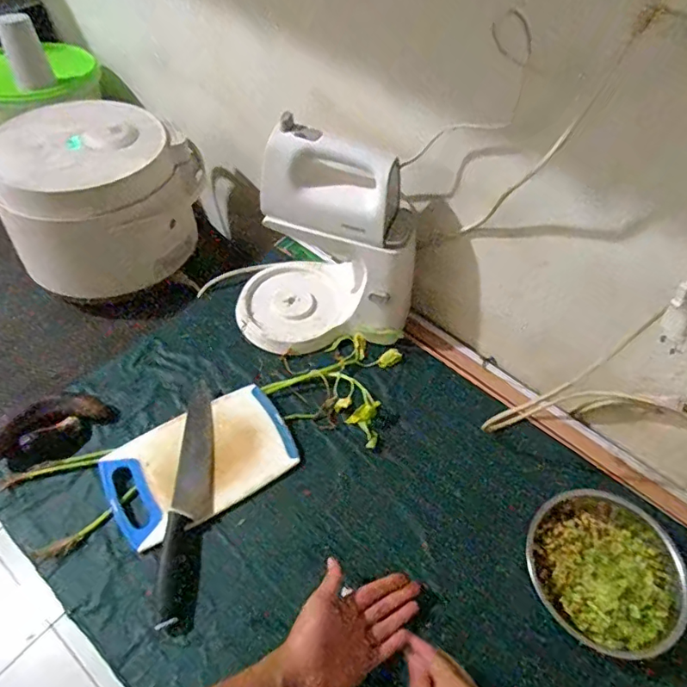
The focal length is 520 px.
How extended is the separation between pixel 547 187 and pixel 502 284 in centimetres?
16.3

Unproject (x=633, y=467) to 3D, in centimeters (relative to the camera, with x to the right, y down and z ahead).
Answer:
(42.1, 18.1, 75.9)

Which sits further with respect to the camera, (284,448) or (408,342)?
(408,342)

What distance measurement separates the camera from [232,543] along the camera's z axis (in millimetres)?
665

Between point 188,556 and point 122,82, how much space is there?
0.926 meters

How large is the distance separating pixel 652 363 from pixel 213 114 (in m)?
0.912

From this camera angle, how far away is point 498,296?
30.89 inches

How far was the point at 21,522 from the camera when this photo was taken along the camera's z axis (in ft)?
2.174

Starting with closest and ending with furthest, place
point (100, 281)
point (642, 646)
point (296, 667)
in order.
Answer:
1. point (296, 667)
2. point (642, 646)
3. point (100, 281)

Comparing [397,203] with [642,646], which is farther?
[397,203]

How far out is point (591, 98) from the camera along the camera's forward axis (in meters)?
0.586

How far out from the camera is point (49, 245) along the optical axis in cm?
80.4

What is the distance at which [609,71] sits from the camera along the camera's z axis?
1.852 ft

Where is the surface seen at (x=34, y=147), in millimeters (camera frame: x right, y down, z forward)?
(-470, -297, 792)

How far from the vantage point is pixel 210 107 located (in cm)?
104.9

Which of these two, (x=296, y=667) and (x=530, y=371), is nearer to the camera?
(x=296, y=667)

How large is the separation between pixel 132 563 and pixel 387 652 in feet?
1.050

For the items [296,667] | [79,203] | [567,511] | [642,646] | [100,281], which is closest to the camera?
[296,667]

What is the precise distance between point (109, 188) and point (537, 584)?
79.7cm

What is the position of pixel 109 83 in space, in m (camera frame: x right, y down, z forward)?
(-0.467, -0.518, 1.042)

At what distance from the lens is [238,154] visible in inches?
43.71

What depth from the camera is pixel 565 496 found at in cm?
66.6

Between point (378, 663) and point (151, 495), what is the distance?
337 mm
